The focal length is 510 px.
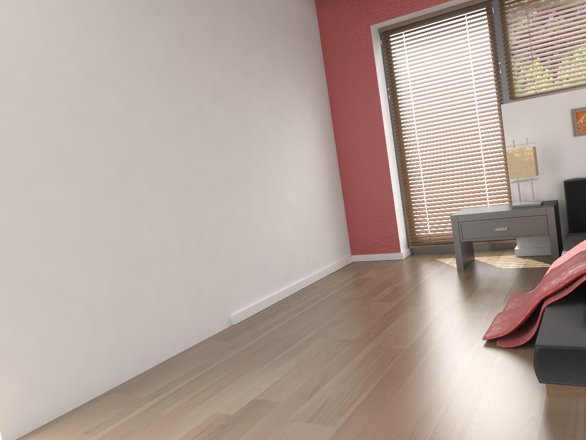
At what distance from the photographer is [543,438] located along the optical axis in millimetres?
1521

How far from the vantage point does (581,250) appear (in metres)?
2.55

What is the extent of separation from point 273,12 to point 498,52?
6.14 feet

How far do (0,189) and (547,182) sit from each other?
11.8ft

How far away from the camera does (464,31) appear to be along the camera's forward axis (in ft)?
14.1

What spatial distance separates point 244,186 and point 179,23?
3.66 ft

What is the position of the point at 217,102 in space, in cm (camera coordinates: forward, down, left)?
(337, -78, 50)

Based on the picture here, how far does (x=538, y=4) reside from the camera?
395 centimetres

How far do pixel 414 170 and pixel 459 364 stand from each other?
9.05 feet

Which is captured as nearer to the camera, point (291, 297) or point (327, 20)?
point (291, 297)

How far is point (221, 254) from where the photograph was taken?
327 cm

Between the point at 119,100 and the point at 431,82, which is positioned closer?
the point at 119,100

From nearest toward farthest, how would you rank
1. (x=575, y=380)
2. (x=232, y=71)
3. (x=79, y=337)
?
1. (x=575, y=380)
2. (x=79, y=337)
3. (x=232, y=71)

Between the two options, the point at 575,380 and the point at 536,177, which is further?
the point at 536,177

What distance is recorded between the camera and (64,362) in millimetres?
2283

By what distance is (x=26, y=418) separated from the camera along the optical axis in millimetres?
2114

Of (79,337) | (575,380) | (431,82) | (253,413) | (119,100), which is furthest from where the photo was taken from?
(431,82)

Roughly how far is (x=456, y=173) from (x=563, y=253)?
1.53 meters

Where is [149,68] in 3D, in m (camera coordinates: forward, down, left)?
(2.87, -0.86, 0.81)

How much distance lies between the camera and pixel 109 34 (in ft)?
8.70

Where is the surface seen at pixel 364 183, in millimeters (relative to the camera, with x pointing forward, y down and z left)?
(4722, -338, -668)

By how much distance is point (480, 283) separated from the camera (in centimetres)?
338

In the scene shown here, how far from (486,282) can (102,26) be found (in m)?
2.79
